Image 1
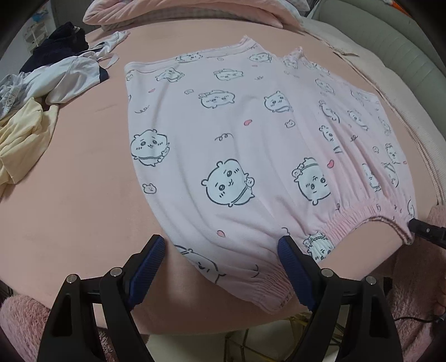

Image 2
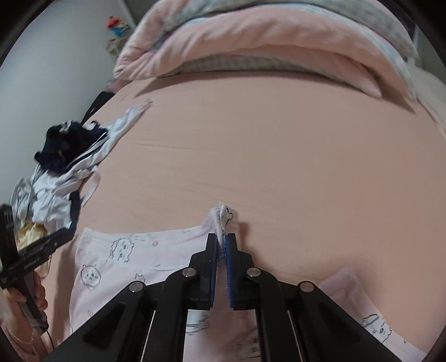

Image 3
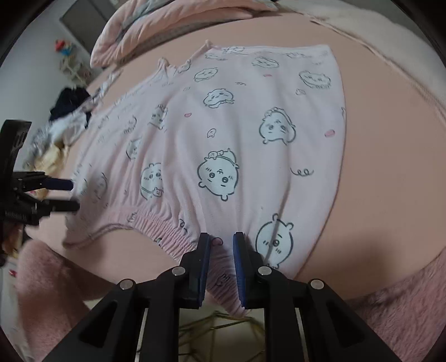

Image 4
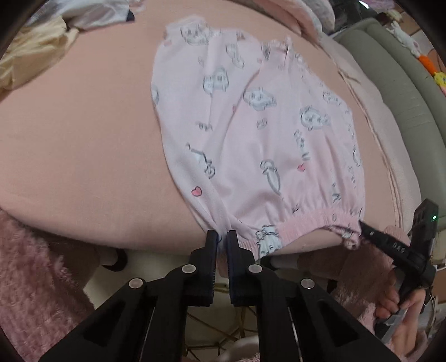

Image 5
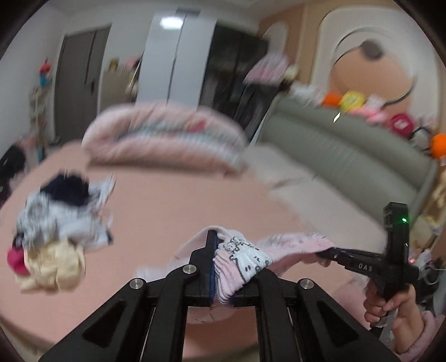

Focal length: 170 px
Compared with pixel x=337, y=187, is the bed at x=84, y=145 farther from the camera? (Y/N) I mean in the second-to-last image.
N
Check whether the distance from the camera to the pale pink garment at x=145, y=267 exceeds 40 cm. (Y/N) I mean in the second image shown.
N
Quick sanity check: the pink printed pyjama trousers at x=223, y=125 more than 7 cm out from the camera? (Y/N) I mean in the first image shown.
Y
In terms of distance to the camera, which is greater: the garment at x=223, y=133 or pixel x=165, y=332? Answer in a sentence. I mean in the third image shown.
That would be the garment at x=223, y=133.
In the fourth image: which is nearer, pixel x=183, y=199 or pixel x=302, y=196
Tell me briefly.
Closer: pixel x=183, y=199
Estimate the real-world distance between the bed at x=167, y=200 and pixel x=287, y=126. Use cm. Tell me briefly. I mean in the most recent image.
Roughly 122.2 cm.
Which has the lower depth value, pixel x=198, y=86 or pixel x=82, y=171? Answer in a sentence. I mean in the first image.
Pixel x=82, y=171 is nearer.
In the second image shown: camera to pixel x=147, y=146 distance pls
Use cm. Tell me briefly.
Depth: 30.0 cm.
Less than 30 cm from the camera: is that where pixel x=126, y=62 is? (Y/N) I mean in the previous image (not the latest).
Y
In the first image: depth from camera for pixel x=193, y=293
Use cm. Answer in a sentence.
I'd estimate 12.0 cm.
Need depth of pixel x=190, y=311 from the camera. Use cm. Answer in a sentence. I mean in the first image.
Pixel x=190, y=311 sits about 11.4 cm away.
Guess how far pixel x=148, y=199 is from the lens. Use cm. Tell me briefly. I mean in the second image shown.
22.2 cm from the camera.
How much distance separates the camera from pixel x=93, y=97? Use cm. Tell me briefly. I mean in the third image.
Depth: 47.7 cm.
